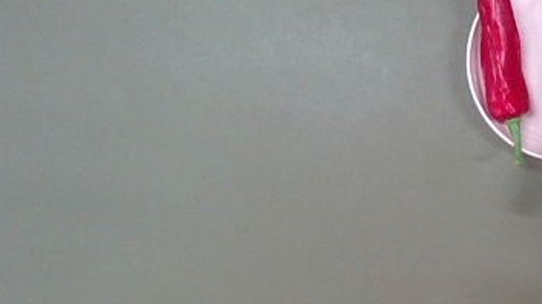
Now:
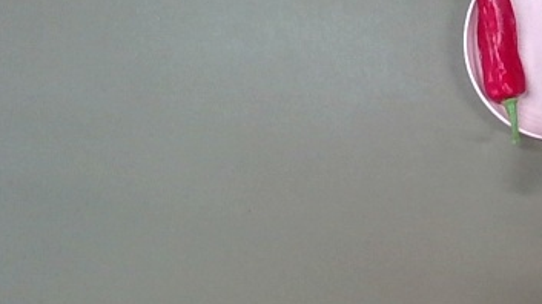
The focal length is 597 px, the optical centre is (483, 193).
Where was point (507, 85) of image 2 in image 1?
[510, 104]
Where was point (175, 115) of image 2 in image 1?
[171, 131]
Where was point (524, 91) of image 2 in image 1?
[527, 110]
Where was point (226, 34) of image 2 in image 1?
[224, 49]
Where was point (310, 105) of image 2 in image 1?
[309, 122]
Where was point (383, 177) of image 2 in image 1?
[382, 196]
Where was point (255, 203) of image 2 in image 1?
[252, 221]
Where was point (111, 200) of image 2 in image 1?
[104, 216]
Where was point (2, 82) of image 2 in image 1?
out of view
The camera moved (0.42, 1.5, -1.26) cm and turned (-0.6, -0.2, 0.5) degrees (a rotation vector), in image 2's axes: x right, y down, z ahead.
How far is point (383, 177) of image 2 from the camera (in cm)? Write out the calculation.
In image 1: (382, 196)
Lens distortion: small
With the camera's turn undone = (382, 196) rotated by (0.6, 0.2, -0.5) degrees = (384, 191)
Parallax in y = 191 - 177 = 14 px
Pixels from centre = 191 - 193 = -2 px
Depth = (focal length × move down - pixels from centre × move ahead) / parallax = (597 × 1.5 - (-2) × (-1.26)) / 14 = (895.5 - 2.52) / 14 = 892.98 / 14 = 63.8 cm
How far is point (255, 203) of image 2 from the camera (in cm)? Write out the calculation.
In image 1: (252, 221)
Lens distortion: small
With the camera's turn undone = (252, 221) rotated by (0.6, 0.2, -0.5) degrees = (255, 217)
Parallax in y = 217 - 203 = 14 px
Pixels from centre = 217 - 193 = 24 px
Depth = (focal length × move down - pixels from centre × move ahead) / parallax = (597 × 1.5 - 24 × (-1.26)) / 14 = (895.5 - (-30.24)) / 14 = 925.74 / 14 = 66.1 cm
